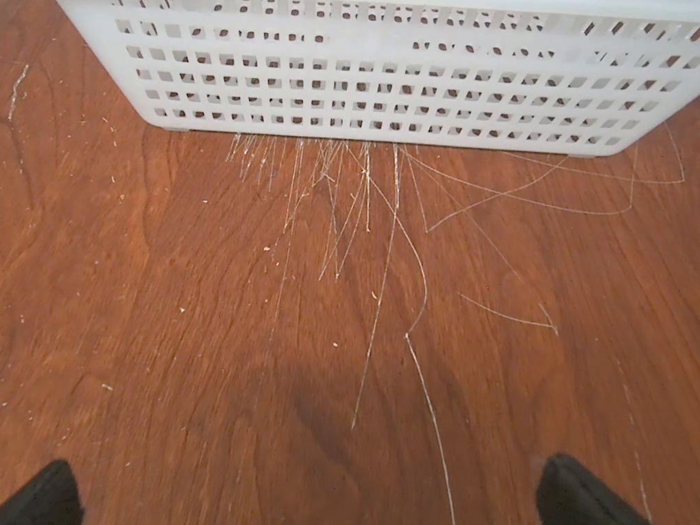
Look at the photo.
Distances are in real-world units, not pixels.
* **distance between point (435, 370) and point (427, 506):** 47 mm
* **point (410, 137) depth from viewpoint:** 259 mm
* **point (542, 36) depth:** 188 mm
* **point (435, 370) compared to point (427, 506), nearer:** point (427, 506)
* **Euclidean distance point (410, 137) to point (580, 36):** 95 mm
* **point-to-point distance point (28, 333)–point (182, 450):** 84 mm
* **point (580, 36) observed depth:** 186 mm
